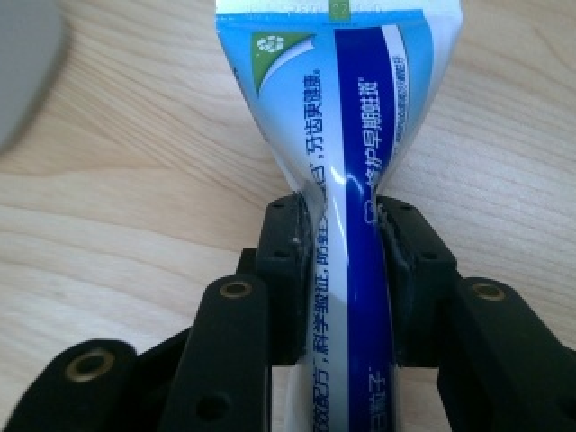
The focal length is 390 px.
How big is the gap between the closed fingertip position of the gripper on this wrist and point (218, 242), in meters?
0.04

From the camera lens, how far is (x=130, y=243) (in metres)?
0.14

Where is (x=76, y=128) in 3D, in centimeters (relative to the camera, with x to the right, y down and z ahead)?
(-7.6, -3.1, 14.4)

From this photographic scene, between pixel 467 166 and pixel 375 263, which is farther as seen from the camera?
pixel 467 166

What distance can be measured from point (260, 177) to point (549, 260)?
0.10m

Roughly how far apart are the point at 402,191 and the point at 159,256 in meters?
0.08

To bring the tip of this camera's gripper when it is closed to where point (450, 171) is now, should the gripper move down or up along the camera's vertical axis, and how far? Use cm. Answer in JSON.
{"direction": "up", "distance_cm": 2.1}

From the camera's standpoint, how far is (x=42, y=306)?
13.6 cm

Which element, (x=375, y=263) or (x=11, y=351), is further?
(x=11, y=351)

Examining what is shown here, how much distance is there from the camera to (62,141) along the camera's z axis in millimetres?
144

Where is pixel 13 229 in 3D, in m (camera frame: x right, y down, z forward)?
(-0.096, 0.005, 0.142)

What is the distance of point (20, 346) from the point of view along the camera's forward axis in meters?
0.14

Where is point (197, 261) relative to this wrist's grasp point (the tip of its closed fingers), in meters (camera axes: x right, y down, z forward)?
(-0.045, 0.009, 0.021)

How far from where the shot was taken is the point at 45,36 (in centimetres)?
13.6

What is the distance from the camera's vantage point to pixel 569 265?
0.12 metres

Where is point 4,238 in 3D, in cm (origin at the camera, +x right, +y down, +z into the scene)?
(-9.9, 0.8, 14.2)

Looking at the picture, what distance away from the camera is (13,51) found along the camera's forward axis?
0.13 metres

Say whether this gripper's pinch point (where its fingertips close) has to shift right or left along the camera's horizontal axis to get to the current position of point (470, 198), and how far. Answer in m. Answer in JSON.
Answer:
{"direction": "right", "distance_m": 0.046}

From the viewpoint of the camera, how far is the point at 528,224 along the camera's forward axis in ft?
0.40

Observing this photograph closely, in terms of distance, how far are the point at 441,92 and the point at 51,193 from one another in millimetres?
141

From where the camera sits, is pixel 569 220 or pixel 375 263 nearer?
pixel 375 263

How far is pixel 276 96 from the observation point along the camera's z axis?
8.3 centimetres

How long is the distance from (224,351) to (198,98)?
0.11 m

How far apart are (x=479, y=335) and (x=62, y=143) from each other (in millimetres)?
147

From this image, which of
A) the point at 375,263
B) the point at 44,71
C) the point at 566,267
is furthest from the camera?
the point at 44,71

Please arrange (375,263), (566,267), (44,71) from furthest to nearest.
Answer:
(44,71)
(566,267)
(375,263)

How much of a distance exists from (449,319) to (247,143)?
0.09 meters
